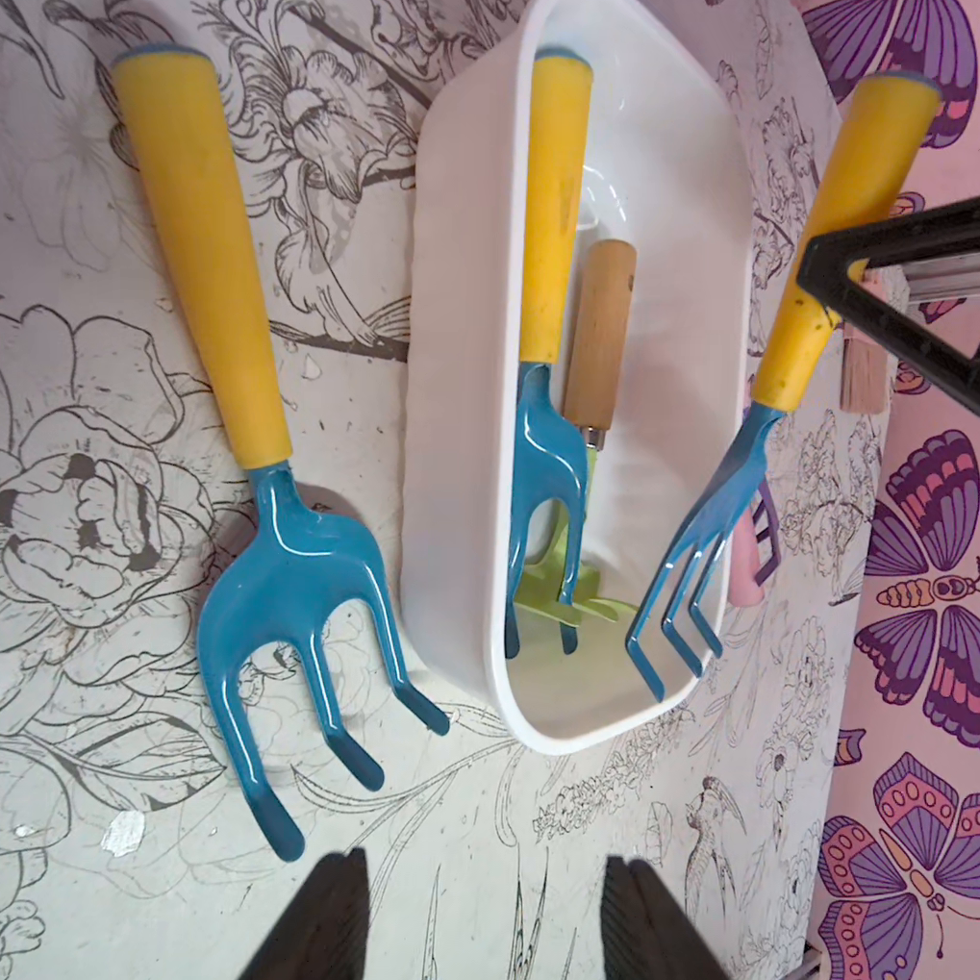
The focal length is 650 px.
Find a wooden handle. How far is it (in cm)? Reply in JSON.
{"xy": [607, 287], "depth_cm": 29.4}
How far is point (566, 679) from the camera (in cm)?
27.5
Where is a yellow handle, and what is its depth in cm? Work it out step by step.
Position in the image: (170, 107)
Opposite edges: (169, 266), (253, 245)
Size in the image = √((253 - 169)² + (266 - 245)²) = 87 px
Actual size ≈ 2.3 cm
Distance = focal length × actual size / size in the image = 650 × 2.3 / 87 = 17.2 cm
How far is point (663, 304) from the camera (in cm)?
32.2
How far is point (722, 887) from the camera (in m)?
0.498
